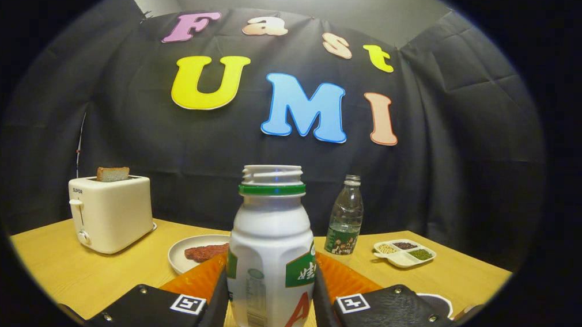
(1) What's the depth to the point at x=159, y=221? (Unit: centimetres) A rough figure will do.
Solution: That's 45 centimetres.
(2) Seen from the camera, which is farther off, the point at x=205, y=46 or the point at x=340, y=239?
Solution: The point at x=205, y=46 is farther.
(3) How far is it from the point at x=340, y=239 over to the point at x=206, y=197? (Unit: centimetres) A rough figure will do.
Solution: About 53 centimetres.
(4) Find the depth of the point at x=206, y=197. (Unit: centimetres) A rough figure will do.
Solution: The depth is 62 centimetres.
